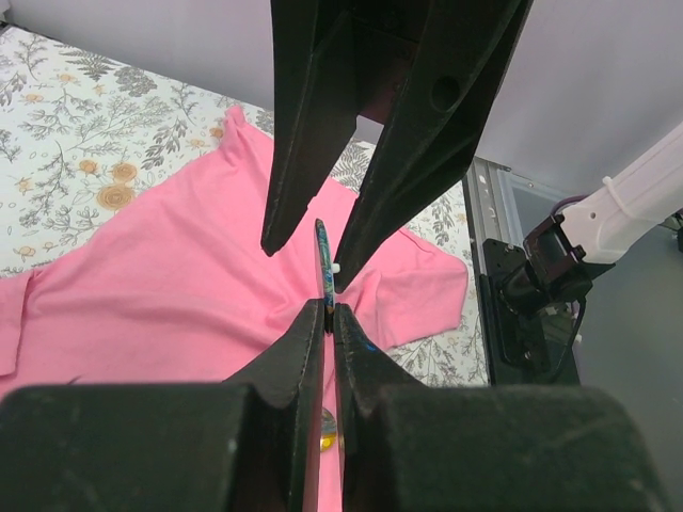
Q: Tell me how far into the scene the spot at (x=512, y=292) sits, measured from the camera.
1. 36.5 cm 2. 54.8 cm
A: 2. 54.8 cm
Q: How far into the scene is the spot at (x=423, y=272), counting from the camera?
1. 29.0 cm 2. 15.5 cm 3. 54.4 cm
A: 3. 54.4 cm
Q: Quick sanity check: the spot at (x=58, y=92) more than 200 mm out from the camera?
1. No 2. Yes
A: 2. Yes
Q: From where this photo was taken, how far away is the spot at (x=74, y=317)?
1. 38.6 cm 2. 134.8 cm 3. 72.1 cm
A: 1. 38.6 cm
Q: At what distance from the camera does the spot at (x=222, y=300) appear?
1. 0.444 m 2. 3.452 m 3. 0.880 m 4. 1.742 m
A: 1. 0.444 m
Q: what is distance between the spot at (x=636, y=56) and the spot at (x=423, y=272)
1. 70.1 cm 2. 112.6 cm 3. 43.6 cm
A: 3. 43.6 cm
